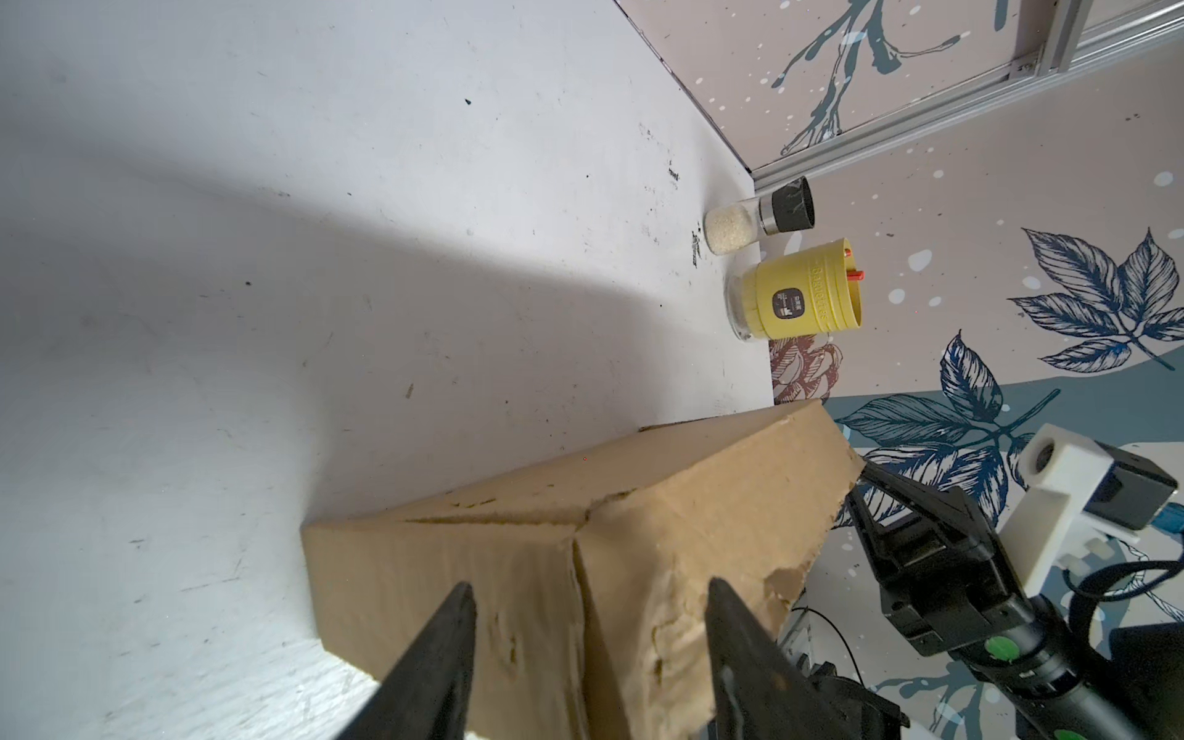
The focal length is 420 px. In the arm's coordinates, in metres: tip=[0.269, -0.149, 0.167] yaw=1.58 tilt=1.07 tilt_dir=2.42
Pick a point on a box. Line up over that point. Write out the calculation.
Box: at (589, 543)
Going straight down, the gripper lands at: (586, 601)
Offset right in the picture ≈ 0.001 m
Offset up in the picture ≈ 0.012 m
Picture right, in the arm's axes = (cos(yaw), sin(yaw)) = (cos(1.58), sin(1.58)) = (-0.009, 1.000)
Picture up, in the arm's axes = (-sin(yaw), cos(yaw)) = (-1.000, -0.009)
Move = offset right × picture right + offset up × picture up = 0.001 × (-0.009, 1.000) + 0.012 × (-1.000, -0.009) = (-0.012, 0.001) m
New position = tip + move = (0.269, -0.149) + (-0.012, 0.001) = (0.257, -0.148) m
Distance to move = √((-0.012)² + 0.001²) = 0.012 m
Lined up before the move (within 0.02 m)? 0.012 < 0.02, so yes
